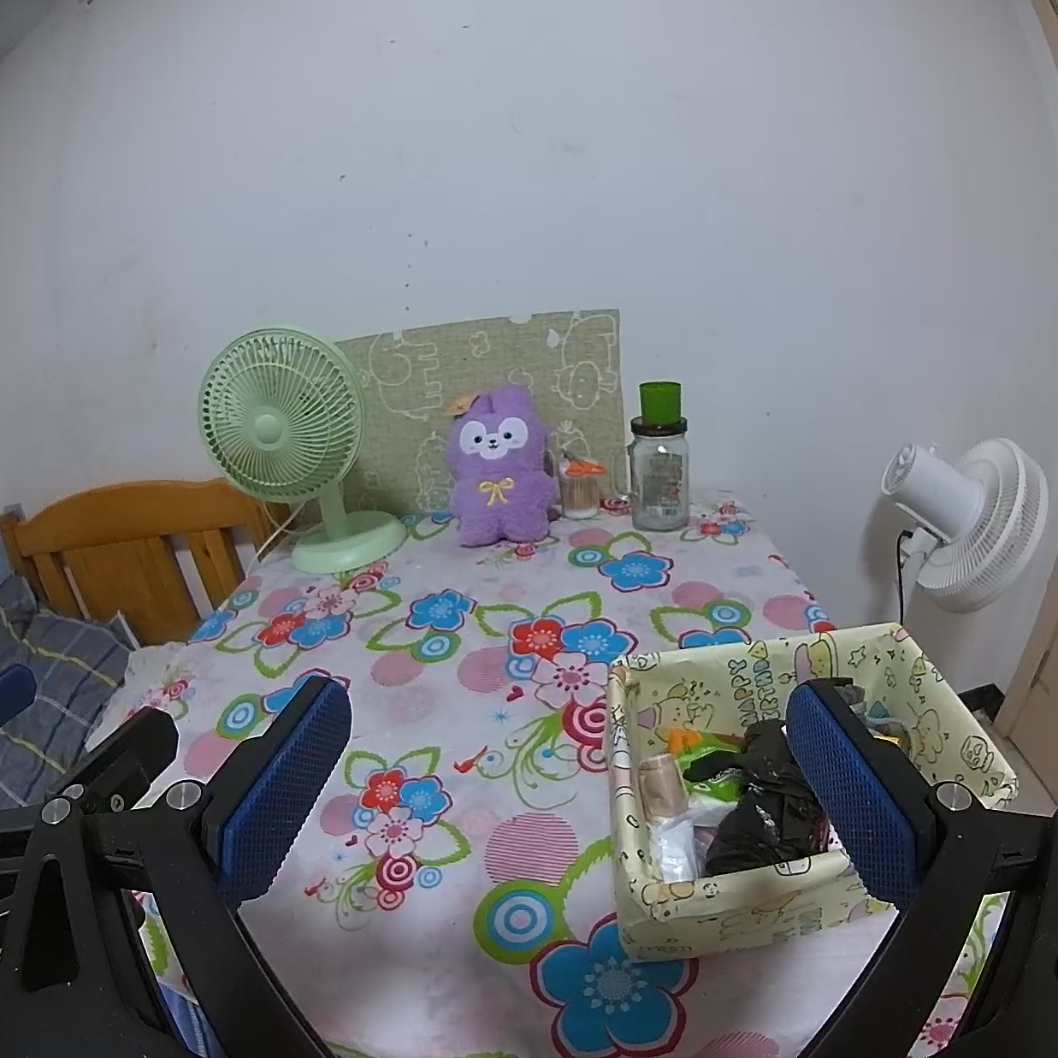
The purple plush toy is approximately 5 inches in width.
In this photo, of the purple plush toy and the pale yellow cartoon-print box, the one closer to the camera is the pale yellow cartoon-print box.
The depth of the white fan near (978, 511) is 24 inches.
